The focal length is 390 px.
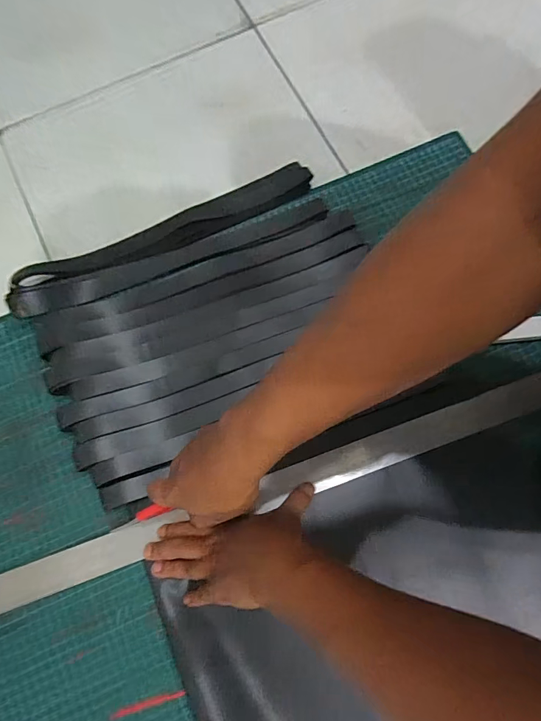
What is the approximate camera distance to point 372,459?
16.39 inches

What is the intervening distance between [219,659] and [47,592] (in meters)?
0.191

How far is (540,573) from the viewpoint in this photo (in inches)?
14.74

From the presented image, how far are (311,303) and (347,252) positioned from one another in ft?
0.258

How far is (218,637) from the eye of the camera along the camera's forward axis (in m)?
0.341

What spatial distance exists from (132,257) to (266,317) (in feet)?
0.609

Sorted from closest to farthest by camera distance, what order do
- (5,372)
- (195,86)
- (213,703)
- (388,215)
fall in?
(213,703) → (5,372) → (388,215) → (195,86)

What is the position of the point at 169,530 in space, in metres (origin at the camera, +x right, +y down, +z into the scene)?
(-0.105, 0.181, 0.375)

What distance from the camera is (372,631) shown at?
20.1cm

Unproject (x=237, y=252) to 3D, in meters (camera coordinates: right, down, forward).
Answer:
(-0.043, -0.124, 0.524)

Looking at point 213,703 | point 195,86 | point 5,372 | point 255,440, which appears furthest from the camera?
point 195,86

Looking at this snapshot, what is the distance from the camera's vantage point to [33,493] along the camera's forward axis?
408mm

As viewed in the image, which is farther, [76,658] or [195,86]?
[195,86]

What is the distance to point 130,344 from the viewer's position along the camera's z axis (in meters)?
0.464

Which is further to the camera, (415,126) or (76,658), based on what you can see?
(415,126)

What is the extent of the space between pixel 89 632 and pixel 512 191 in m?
0.493

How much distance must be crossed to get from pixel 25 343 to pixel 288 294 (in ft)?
1.056

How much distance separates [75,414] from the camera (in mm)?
419

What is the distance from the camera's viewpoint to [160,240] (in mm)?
526

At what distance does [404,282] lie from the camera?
0.226 m

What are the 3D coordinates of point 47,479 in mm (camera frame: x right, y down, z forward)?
(-252, 139, 415)

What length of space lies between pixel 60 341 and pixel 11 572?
0.255 m

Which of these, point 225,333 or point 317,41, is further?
point 317,41
